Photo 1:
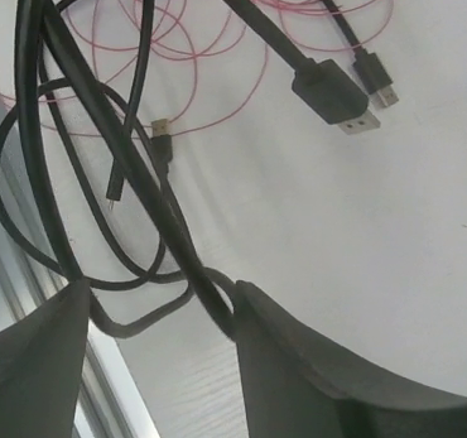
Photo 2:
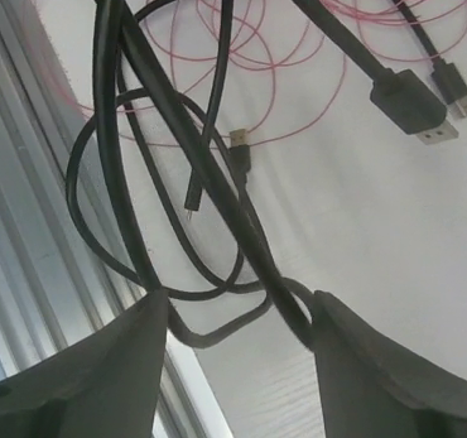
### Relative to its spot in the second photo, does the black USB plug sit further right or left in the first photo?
left

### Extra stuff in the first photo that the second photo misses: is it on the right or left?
right

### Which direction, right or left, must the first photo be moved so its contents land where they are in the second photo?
right

